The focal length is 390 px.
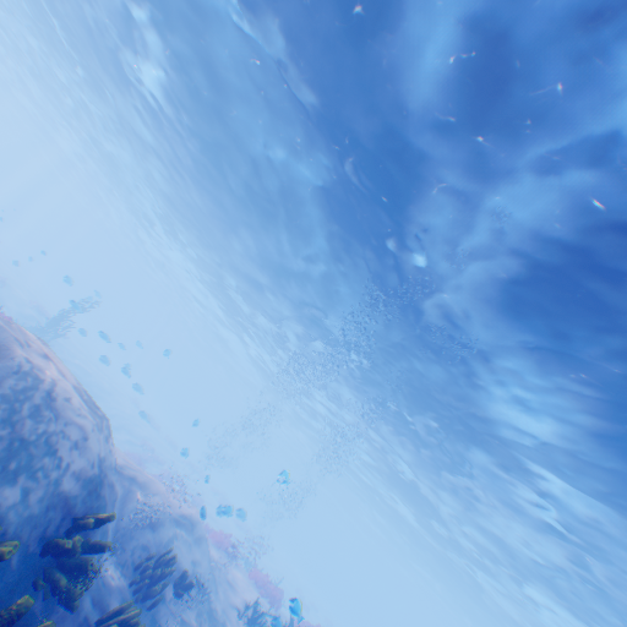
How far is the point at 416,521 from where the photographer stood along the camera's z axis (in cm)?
3596

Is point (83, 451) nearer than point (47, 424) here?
No

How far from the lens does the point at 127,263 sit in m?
80.5

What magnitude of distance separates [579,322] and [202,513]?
11.3 m

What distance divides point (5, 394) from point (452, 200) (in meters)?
10.3

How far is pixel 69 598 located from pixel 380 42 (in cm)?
1187

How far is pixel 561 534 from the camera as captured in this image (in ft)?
56.6

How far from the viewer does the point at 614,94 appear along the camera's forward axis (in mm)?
6738

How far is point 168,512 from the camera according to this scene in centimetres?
994

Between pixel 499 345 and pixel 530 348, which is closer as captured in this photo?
pixel 530 348

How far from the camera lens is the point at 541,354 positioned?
11.5 metres

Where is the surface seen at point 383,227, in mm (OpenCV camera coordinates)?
(2355, -2863, 13279)

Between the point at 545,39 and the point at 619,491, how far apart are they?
44.1ft

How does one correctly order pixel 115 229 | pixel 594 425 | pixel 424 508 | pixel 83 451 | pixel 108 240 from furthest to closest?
1. pixel 108 240
2. pixel 115 229
3. pixel 424 508
4. pixel 594 425
5. pixel 83 451

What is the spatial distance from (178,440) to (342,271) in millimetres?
45277

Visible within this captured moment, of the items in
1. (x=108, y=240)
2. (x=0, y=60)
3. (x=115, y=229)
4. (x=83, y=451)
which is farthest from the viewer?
(x=108, y=240)

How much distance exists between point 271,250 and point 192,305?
3454 centimetres

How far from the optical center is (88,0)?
752 inches

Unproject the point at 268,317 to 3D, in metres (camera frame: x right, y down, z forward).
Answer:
(-3.43, 0.39, 30.01)

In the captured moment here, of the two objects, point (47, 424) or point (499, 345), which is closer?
point (47, 424)

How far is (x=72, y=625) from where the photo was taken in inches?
209

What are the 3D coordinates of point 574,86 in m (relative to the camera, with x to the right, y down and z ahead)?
(4.59, -3.97, 7.07)

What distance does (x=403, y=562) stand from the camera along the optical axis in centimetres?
6002
